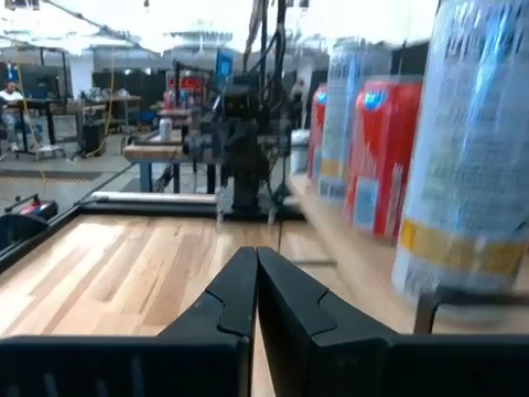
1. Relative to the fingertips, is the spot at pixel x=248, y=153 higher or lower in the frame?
Higher
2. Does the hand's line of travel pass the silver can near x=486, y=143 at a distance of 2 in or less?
No
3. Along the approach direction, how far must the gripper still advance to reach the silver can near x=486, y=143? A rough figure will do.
About 6 cm
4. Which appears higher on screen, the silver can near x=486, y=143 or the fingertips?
The silver can near x=486, y=143
